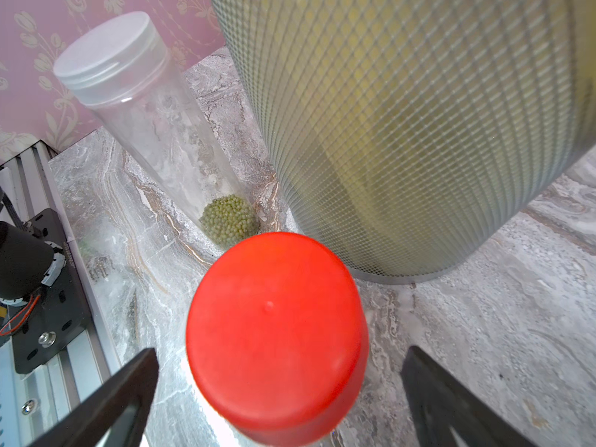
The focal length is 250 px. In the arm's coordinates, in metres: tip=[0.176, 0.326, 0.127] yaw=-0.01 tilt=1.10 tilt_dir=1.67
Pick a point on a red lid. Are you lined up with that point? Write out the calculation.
Red lid: pixel (276, 321)
Spot straight below the gripper: (278, 362)
Error right in the picture: about 0.004 m
Error up in the picture: about 0.009 m
Picture right, in the arm's axes = (cos(yaw), sin(yaw)) = (cos(-0.01), sin(-0.01)) = (1.000, -0.010)
Picture up, in the arm's axes = (-sin(yaw), cos(yaw)) = (0.010, 1.000)
Move = error right * picture right + error up * picture up = 0.004 * (1.000, -0.010) + 0.009 * (0.010, 1.000) = (0.004, 0.009) m
Target = tip + move = (0.176, 0.326) + (0.004, 0.009) = (0.180, 0.335) m
Distance to move = sqrt(0.004^2 + 0.009^2) = 0.010 m
Lined up (within 0.02 m)? 0.010 < 0.02, so yes
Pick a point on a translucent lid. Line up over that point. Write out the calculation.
Translucent lid: pixel (113, 54)
Spot straight below the gripper: (278, 362)
Error right in the picture: about -0.067 m
Error up in the picture: about 0.114 m
Picture right, in the arm's axes = (cos(yaw), sin(yaw)) = (cos(-0.01), sin(-0.01)) = (1.000, -0.010)
Picture up, in the arm's axes = (-sin(yaw), cos(yaw)) = (0.010, 1.000)
Move = error right * picture right + error up * picture up = -0.067 * (1.000, -0.010) + 0.114 * (0.010, 1.000) = (-0.066, 0.115) m
Target = tip + move = (0.176, 0.326) + (-0.066, 0.115) = (0.110, 0.441) m
Distance to move = sqrt((-0.066)^2 + 0.115^2) = 0.133 m
Lined up already (within 0.02 m)? 0.133 >= 0.02, so no
